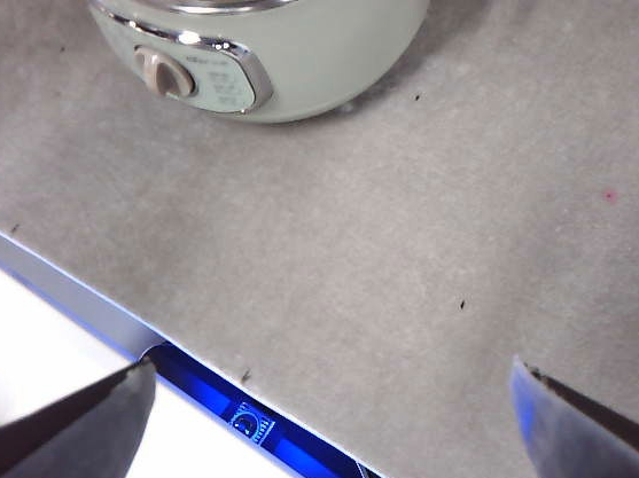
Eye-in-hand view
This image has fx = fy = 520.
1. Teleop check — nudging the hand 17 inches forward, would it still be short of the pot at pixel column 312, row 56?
no
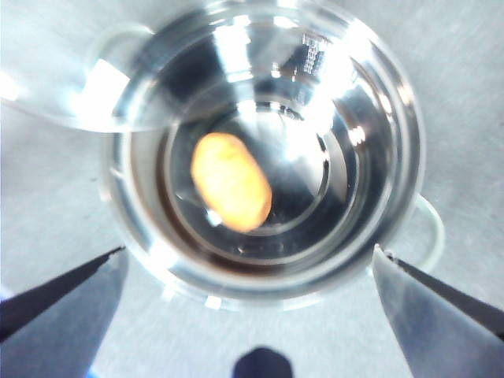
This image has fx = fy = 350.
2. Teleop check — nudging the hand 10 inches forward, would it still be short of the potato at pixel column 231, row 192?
no
